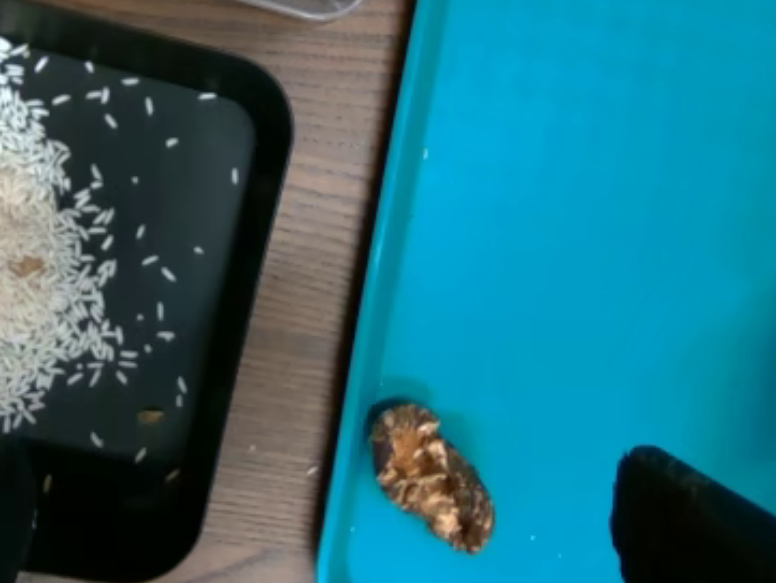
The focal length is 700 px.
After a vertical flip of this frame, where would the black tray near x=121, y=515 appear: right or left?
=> left
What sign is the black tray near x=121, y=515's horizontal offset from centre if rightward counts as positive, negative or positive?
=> negative
